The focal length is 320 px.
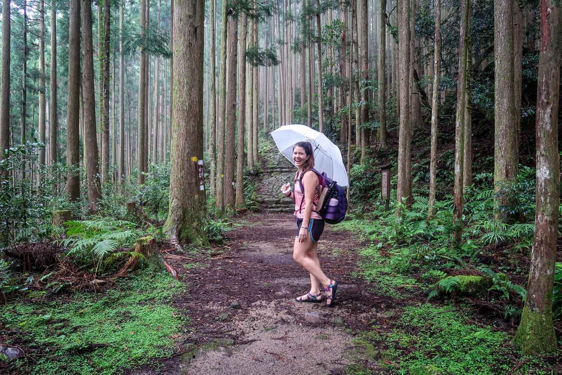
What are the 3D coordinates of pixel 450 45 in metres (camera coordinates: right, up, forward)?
(7.36, 6.14, 14.01)

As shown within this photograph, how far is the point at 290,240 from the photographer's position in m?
7.77

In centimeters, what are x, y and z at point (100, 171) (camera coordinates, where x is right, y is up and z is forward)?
(-610, 55, 1091)

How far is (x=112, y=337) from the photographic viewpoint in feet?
8.75

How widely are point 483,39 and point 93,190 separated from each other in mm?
15068

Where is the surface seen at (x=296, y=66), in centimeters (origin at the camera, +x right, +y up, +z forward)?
(175, 1363, 3628)

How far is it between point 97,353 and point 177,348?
58 centimetres

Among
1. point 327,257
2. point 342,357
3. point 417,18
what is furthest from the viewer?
point 417,18

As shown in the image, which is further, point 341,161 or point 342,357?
point 341,161

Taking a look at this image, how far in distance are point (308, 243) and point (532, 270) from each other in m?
1.88

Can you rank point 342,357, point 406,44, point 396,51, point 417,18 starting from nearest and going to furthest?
point 342,357, point 406,44, point 417,18, point 396,51

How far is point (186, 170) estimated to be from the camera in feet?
20.5

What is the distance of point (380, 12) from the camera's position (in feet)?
43.0

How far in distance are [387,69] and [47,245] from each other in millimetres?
29587

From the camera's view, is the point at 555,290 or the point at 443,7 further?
the point at 443,7

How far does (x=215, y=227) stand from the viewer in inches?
276

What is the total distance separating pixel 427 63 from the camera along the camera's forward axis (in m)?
16.1

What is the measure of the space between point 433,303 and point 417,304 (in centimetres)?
18

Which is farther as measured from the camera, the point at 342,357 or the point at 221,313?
the point at 221,313

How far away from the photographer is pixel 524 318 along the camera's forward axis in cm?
239

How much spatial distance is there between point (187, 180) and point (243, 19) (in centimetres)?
963

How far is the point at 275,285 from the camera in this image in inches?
167

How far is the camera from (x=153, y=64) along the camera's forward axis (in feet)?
143
